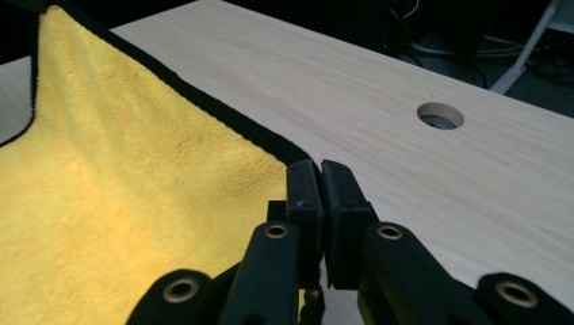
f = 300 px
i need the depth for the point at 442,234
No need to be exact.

23 centimetres

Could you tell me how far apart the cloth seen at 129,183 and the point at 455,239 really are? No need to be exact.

26 centimetres

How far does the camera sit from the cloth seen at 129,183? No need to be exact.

24 centimetres

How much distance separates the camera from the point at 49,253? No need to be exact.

22 centimetres

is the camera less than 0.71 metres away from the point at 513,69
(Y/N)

N

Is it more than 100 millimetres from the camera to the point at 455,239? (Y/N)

Y

